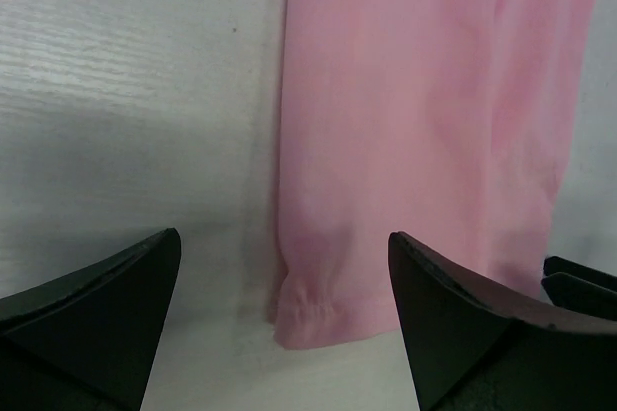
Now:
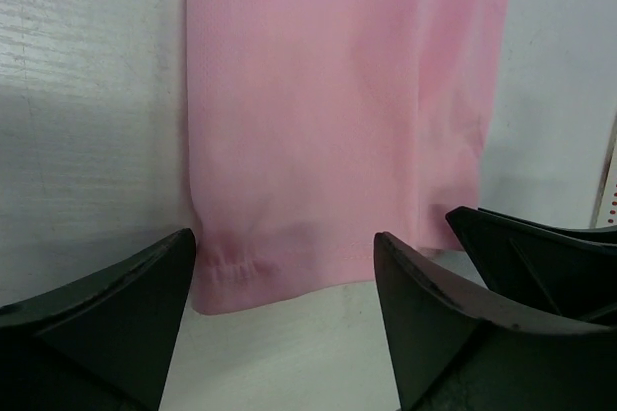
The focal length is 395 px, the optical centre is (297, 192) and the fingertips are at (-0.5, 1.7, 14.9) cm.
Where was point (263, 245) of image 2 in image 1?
[341, 287]
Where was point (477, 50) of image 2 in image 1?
[552, 95]
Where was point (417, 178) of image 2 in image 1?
[488, 224]
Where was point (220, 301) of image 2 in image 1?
[301, 338]
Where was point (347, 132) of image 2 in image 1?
[420, 180]
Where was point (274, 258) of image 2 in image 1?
[351, 301]
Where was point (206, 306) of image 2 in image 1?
[288, 342]
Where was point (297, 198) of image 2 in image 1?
[372, 241]
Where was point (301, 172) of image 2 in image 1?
[376, 216]
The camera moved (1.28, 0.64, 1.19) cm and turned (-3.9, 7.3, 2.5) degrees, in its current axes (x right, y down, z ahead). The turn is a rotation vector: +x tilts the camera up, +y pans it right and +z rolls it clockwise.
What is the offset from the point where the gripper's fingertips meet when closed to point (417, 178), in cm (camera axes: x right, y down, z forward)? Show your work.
Match in image 1: (488, 224)
Lens distortion: small, but the point shifts too little to triangulate reliably
Depth by eye ≈ 23.6 cm
Right of the camera = (x − centre x) × depth ÷ focal length = (417 − 297) × 23.6 ÷ 395 = 7.2 cm
Down from the camera = (y − centre y) × depth ÷ focal length = (178 − 192) × 23.6 ÷ 395 = -0.8 cm
Offset = (right, down, depth) − fingertips = (7.2, -0.8, 23.6) − (-0.5, 1.7, 14.9) = (7.7, -2.5, 8.7) cm
Between the fingers? no
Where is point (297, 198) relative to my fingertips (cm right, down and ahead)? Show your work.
Match in image 1: (372, 241)
Lens distortion: small
Corrected for the turn = (372, 241) rotated by (3.9, -7.3, -2.5) degrees = (322, 211)
Disparity in x = 322 − 297 = 25 px
Pixels from centre = 322 − 297 = 25 px
Depth = (focal length × move right − pixels from centre × move ahead) ÷ disparity = (395 × 1.28 − 25 × 1.19) ÷ 25 = (505.6 − 29.75) ÷ 25 = 475.85 ÷ 25 = 19.0 cm
Right of the camera = (x − centre x) × depth ÷ focal length = (297 − 297) × 19.0 ÷ 395 = 0.0 cm
Down from the camera = (y − centre y) × depth ÷ focal length = (198 − 192) × 19.0 ÷ 395 = 0.3 cm
Offset = (right, down, depth) − fingertips = (0.0, 0.3, 19.0) − (-0.5, 1.7, 14.9) = (0.5, -1.4, 4.1) cm
Between the fingers? no
